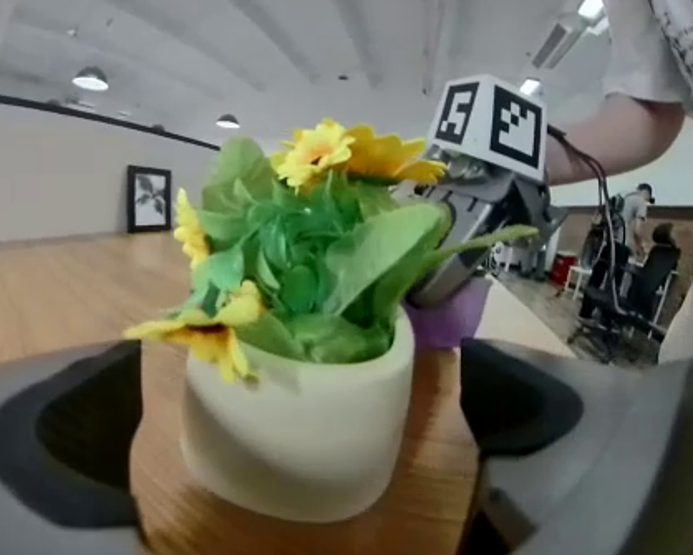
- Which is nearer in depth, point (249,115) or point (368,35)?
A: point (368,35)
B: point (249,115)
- A
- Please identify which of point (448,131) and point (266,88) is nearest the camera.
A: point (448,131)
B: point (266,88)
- A
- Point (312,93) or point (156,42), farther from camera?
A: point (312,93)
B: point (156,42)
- A
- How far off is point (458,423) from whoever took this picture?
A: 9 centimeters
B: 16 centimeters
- B
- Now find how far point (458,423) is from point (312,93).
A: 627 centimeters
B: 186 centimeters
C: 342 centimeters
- A
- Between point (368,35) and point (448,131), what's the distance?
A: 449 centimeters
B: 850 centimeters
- A
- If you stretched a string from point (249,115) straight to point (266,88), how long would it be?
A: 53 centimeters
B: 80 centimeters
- B
